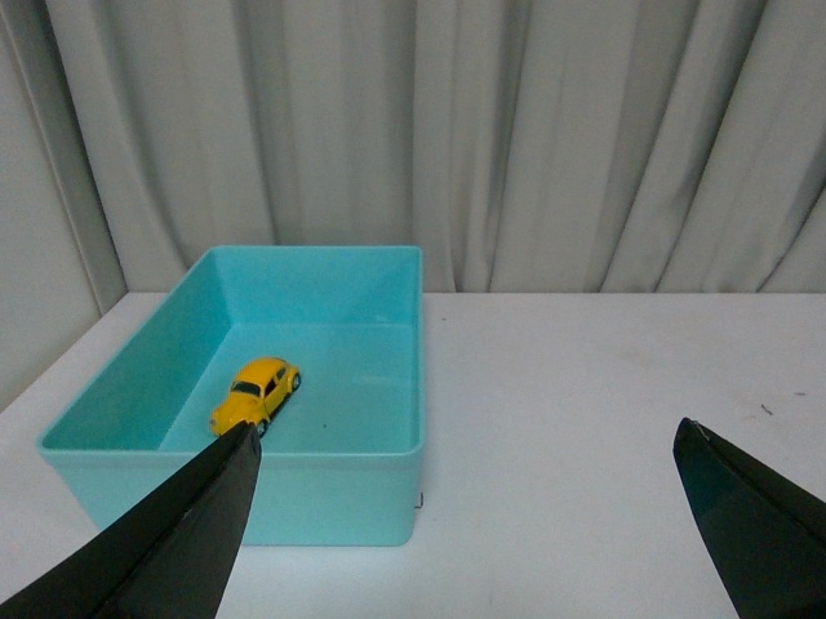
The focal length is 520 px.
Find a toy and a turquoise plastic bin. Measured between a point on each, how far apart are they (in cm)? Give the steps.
Toy: pixel (265, 383), depth ≈ 44.9 cm
Turquoise plastic bin: pixel (323, 441), depth ≈ 44.8 cm
Gap in the image plane ≈ 7.2 cm
Depth gap = 44.9 − 44.8 = 0.1 cm
Total distance = √(gap in the image plane² + depth gap²) = √(7.2² + 0.1²) = 7.2 cm
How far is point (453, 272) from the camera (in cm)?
65.8
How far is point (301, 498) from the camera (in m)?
0.330
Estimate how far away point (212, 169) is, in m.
0.575
